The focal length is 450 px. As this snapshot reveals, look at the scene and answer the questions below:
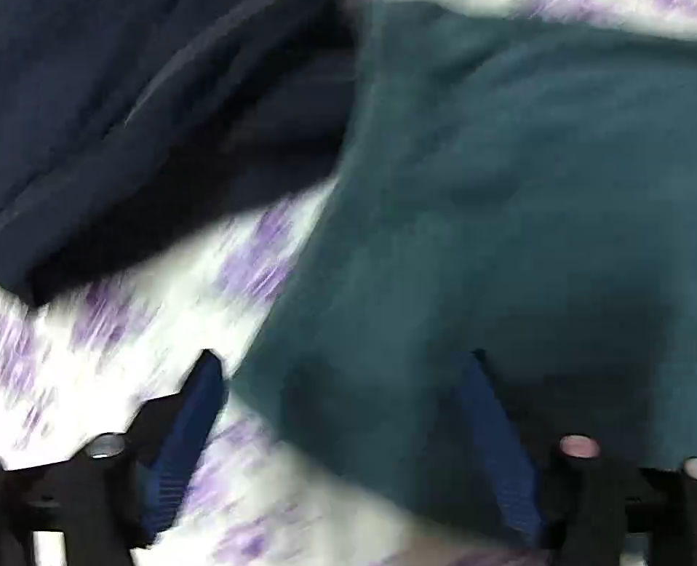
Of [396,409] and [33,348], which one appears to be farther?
[33,348]

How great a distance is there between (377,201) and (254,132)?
6.2 centimetres

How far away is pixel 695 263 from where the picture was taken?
0.531 ft

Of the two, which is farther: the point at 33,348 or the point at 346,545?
the point at 33,348

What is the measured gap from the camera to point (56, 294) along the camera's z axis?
227mm

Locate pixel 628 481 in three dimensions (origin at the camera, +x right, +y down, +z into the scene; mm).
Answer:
(54, 40, 69)

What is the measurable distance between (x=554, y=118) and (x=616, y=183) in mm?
47

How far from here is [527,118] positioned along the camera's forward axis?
0.662ft

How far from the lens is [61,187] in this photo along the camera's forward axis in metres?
0.162

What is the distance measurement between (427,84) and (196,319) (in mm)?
157

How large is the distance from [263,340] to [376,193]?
0.080 m

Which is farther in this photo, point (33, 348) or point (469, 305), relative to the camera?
point (33, 348)

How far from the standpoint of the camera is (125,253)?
0.215m

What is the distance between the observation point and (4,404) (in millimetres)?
219

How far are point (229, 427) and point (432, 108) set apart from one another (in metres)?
0.171

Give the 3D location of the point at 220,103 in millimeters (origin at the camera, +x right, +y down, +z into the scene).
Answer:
(-53, -73, 169)

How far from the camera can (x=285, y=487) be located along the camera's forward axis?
0.179 meters

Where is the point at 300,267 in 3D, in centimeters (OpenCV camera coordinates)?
(-2.1, -0.7, 19.2)

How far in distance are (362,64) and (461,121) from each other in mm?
57

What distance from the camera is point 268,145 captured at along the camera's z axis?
19.1 centimetres

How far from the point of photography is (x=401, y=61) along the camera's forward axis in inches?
7.61
